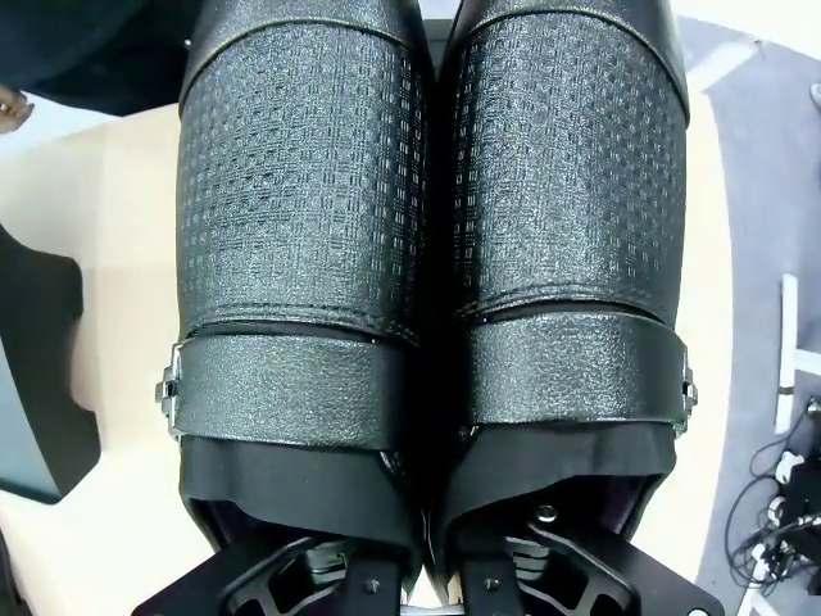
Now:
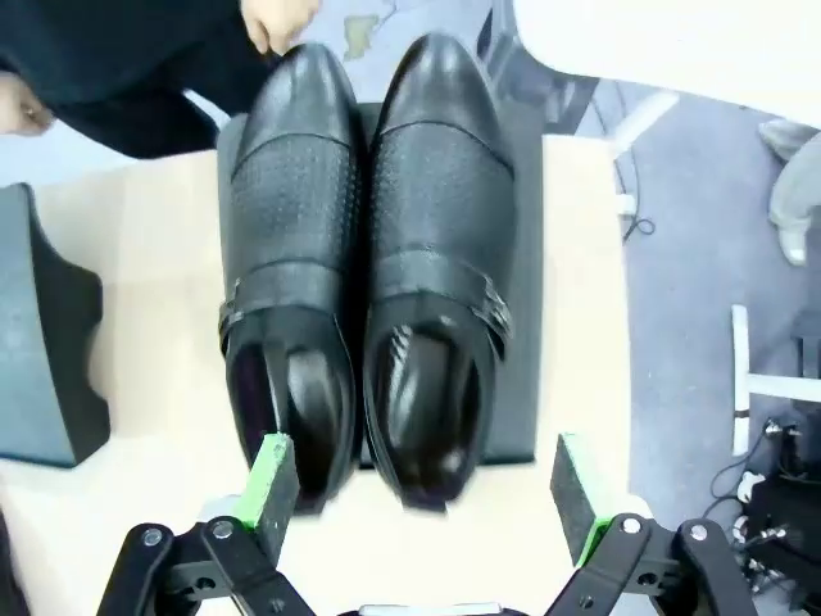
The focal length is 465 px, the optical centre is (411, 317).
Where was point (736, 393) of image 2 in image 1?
[782, 368]
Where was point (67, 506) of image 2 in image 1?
[63, 523]
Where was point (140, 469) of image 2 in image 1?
[138, 491]
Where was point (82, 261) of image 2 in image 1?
[55, 246]
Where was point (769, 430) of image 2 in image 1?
[811, 409]
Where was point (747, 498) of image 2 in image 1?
[785, 479]
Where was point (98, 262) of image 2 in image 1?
[74, 244]
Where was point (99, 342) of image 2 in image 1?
[80, 341]
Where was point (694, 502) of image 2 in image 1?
[732, 481]
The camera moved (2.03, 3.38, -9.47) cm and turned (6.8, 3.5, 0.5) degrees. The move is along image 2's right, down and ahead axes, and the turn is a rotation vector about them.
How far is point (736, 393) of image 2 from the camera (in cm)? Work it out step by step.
Same point in image 1: (782, 368)
Lens distortion: too large to triangulate
Depth ≈ 123.1 cm
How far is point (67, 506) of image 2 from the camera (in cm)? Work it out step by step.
Same point in image 1: (63, 523)
Lens distortion: too large to triangulate
Depth ≈ 37.4 cm
